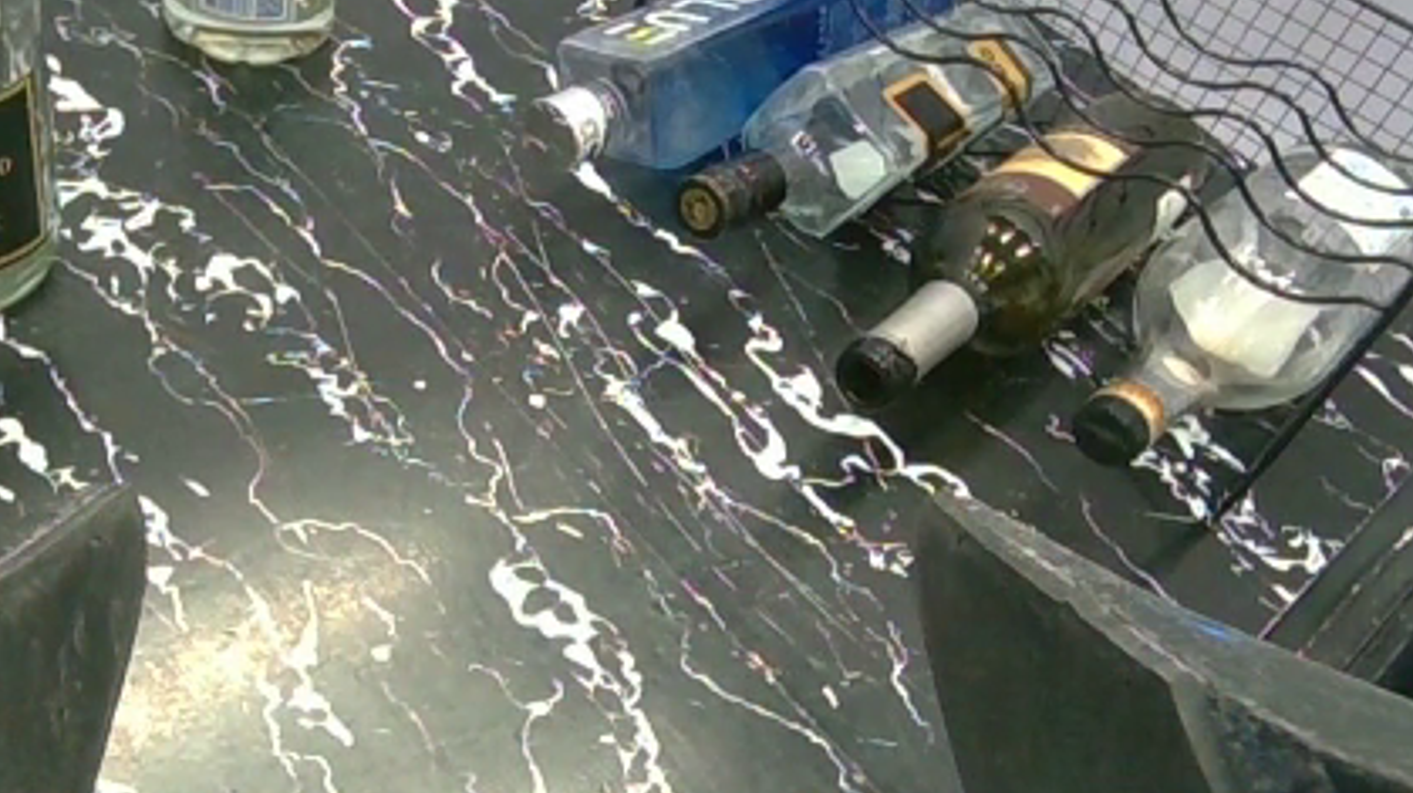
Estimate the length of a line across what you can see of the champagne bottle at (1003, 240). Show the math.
Real size: about 6.9 cm
Opposite edges: (965, 196), (1069, 315)
Size in pixels = sqrt((1069 - 965)^2 + (315 - 196)^2) = 158 px
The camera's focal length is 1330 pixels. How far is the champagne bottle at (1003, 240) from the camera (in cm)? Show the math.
Depth = focal length * real size / size in pixels = 1330 * 6.9 / 158 = 58.1 cm
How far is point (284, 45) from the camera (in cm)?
66.4
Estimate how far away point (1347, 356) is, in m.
0.60
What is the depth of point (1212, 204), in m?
0.63
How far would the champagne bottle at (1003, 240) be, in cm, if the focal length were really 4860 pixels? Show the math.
Depth = focal length * real size / size in pixels = 4860 * 6.9 / 158 = 212.2 cm
